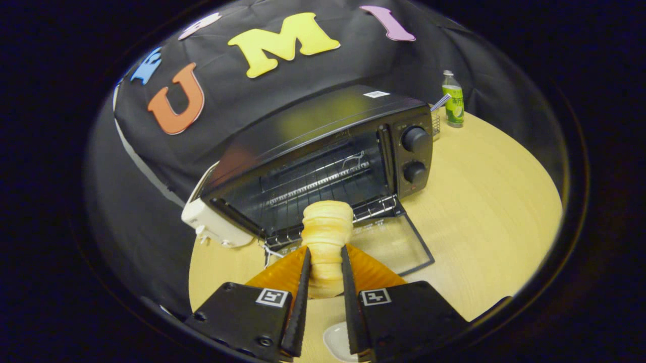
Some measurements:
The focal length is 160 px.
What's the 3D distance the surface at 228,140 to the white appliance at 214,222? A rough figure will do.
about 0.38 m

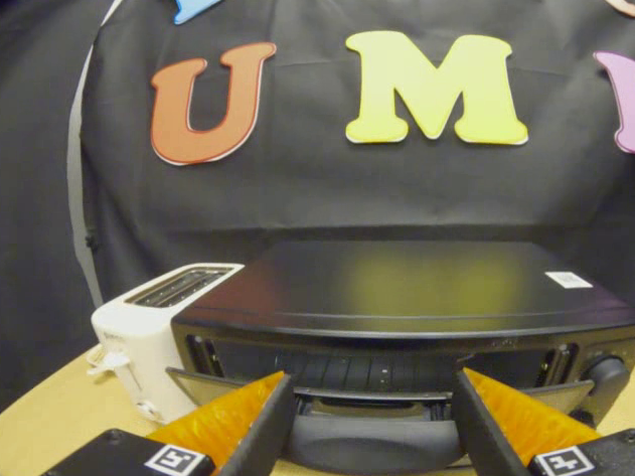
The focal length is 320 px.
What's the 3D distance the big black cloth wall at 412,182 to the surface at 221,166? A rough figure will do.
about 0.36 m

